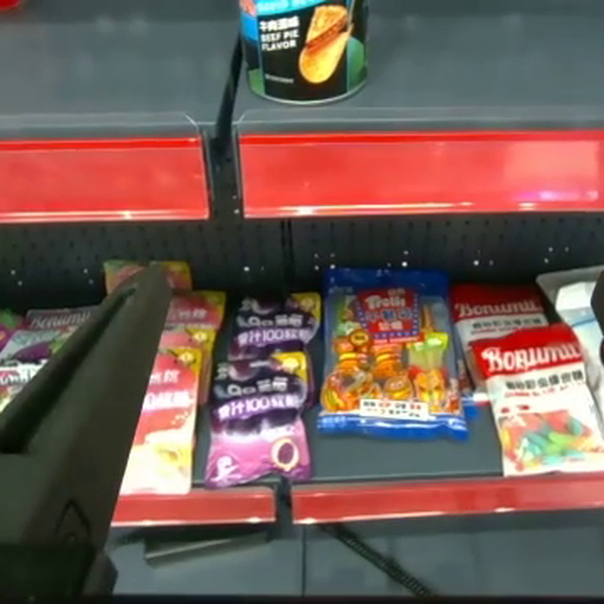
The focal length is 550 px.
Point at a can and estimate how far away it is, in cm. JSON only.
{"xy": [304, 34], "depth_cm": 24.9}
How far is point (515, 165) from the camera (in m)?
0.263
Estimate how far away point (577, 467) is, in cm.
57.3
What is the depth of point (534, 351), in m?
0.623
